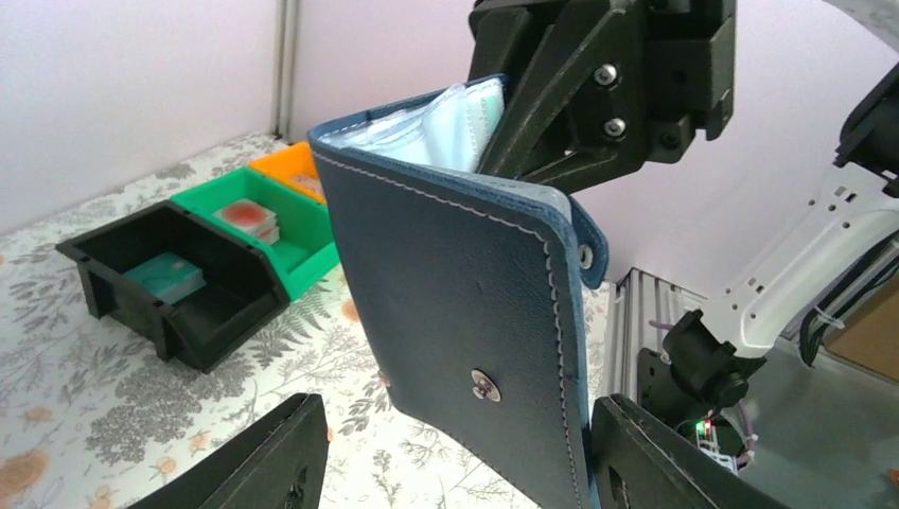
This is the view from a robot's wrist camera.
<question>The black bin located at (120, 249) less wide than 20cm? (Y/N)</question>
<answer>Y.</answer>
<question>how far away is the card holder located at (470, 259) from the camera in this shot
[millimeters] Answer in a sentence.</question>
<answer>The card holder located at (470, 259) sits 91mm from the camera.</answer>
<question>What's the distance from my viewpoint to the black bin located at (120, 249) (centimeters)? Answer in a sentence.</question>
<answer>In camera coordinates, the black bin located at (120, 249) has a depth of 48.0cm.</answer>
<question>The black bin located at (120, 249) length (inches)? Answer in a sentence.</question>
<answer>Measured end to end, the black bin located at (120, 249) is approximately 7.4in.</answer>
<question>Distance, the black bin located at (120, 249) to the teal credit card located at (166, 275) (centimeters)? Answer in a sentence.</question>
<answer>The vector from the black bin located at (120, 249) to the teal credit card located at (166, 275) has a length of 5.2cm.</answer>
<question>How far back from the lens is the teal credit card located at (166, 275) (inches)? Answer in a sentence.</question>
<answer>The camera sees the teal credit card located at (166, 275) at a depth of 20.1in.</answer>
